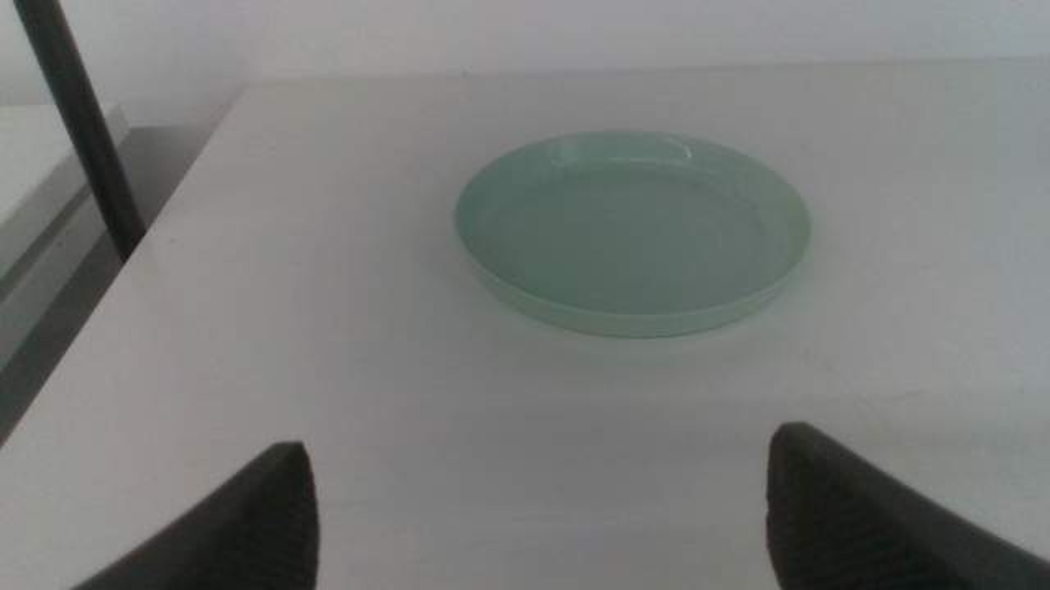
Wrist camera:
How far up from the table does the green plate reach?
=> Its top is 0.7 inches up.
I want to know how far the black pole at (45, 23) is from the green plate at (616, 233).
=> About 11.7 inches apart.
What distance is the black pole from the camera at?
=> Close to 13.7 inches.
